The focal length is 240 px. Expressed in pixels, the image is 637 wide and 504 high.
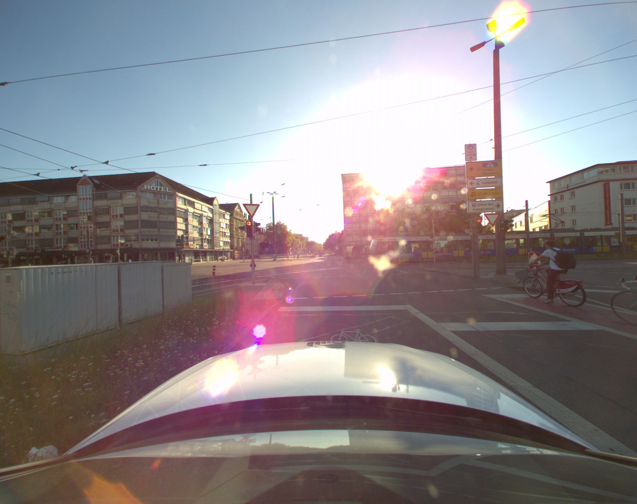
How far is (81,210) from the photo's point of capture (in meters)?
50.5

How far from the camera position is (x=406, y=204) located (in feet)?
176

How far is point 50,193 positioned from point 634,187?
115m

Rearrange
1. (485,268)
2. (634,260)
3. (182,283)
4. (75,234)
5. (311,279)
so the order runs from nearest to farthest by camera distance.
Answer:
(182,283) < (311,279) < (485,268) < (634,260) < (75,234)

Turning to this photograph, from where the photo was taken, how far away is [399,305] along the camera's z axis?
6.70 metres

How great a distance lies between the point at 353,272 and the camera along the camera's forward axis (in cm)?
1733

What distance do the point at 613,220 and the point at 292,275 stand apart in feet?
193

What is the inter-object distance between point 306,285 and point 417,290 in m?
4.89

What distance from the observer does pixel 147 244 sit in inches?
1980

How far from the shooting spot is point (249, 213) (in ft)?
38.9

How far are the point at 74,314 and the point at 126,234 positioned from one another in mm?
59653

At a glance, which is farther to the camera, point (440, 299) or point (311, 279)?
point (311, 279)

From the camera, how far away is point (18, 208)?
2066 inches

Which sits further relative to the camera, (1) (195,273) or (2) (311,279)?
(2) (311,279)

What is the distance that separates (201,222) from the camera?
64.9m

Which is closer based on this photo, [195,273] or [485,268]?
[195,273]

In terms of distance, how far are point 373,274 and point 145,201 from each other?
180ft

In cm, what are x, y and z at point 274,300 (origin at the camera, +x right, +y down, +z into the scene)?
(-150, 151, 734)

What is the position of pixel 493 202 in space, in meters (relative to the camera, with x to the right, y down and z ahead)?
(9.07, -2.53, 12.70)

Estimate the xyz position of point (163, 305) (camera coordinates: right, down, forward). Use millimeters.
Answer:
(-3359, 1147, 5030)

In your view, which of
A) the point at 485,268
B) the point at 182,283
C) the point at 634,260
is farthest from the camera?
the point at 634,260

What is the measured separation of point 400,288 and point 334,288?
2.67 m

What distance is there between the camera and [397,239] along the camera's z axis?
26.3 metres
